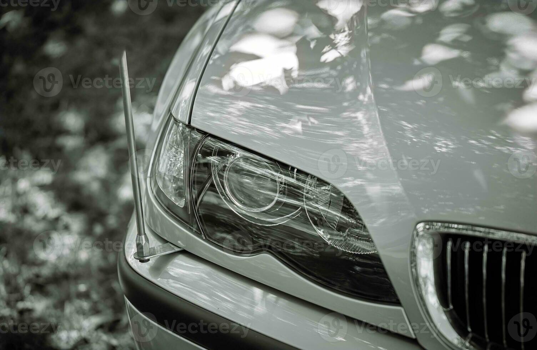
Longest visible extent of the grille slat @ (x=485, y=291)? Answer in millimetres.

About 134 millimeters.

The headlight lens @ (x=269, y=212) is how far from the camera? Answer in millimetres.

About 984 millimeters.

